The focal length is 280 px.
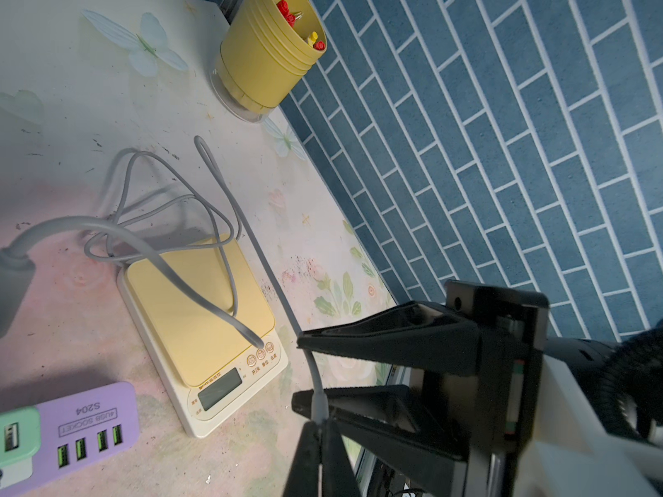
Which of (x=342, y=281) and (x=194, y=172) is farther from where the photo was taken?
(x=342, y=281)

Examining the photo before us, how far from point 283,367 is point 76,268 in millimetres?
234

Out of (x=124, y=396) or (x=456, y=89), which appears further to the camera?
(x=456, y=89)

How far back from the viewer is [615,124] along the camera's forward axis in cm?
42.6

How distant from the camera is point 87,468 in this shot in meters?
0.201

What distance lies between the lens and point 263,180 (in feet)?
1.505

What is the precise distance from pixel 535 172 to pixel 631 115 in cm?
11.7

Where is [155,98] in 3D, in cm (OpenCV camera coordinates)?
(-22.6, -17.8, 35.8)

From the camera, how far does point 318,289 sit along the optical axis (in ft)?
1.540

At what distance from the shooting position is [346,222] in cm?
60.6

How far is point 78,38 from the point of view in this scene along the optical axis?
12.31 inches

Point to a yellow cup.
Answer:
(262,64)

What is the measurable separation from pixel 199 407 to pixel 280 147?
41.6 cm

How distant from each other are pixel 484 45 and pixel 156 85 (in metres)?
0.473

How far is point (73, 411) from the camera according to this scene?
186 mm

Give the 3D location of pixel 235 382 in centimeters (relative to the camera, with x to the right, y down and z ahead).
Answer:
(-10.5, 13.7, 29.0)

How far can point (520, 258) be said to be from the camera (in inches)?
21.95

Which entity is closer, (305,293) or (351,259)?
(305,293)
